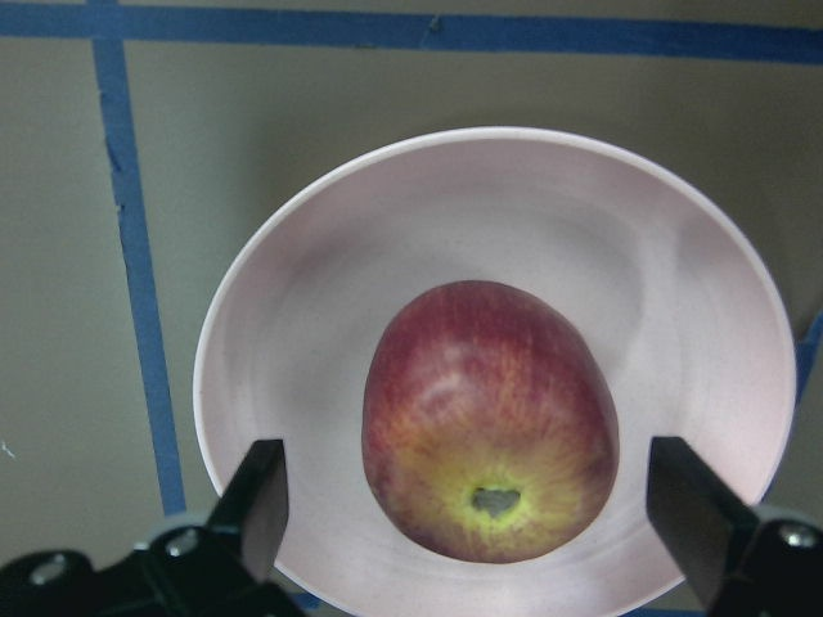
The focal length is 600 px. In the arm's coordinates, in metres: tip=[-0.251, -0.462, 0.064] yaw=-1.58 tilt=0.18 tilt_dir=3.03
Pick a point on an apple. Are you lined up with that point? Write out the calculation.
Apple: at (490, 418)
Spot straight below the gripper: (465, 452)
Offset right in the picture ≈ 0.005 m
Offset up in the picture ≈ 0.018 m
Picture right, in the arm's axes = (cos(yaw), sin(yaw)) = (cos(-1.58), sin(-1.58)) = (-0.009, -1.000)
Picture up, in the arm's axes = (-sin(yaw), cos(yaw)) = (1.000, -0.009)
Move = offset right * picture right + offset up * picture up = 0.005 * (-0.009, -1.000) + 0.018 * (1.000, -0.009) = (0.018, -0.005) m
Target = tip + move = (-0.251, -0.462) + (0.018, -0.005) = (-0.233, -0.467) m
Length of the move = sqrt(0.018^2 + (-0.005)^2) = 0.019 m
Lined up (within 0.02 m)? 0.019 < 0.02, so yes
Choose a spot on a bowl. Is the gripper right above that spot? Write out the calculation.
Bowl: at (563, 217)
Spot straight below the gripper: (465, 452)
Offset right in the picture ≈ 0.032 m
Offset up in the picture ≈ 0.050 m
Picture right, in the arm's axes = (cos(yaw), sin(yaw)) = (cos(-1.58), sin(-1.58)) = (-0.009, -1.000)
Picture up, in the arm's axes = (-sin(yaw), cos(yaw)) = (1.000, -0.009)
Move = offset right * picture right + offset up * picture up = 0.032 * (-0.009, -1.000) + 0.050 * (1.000, -0.009) = (0.050, -0.032) m
Target = tip + move = (-0.251, -0.462) + (0.050, -0.032) = (-0.201, -0.494) m
Length of the move = sqrt(0.050^2 + (-0.032)^2) = 0.059 m
Lined up (within 0.02 m)? 0.059 >= 0.02, so no
